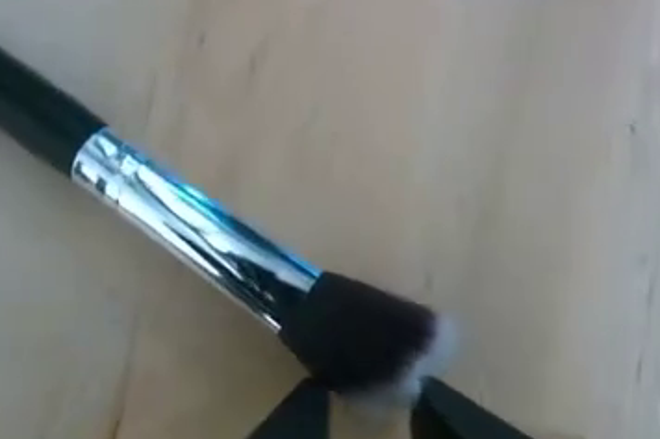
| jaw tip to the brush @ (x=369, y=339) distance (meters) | 0.015 |
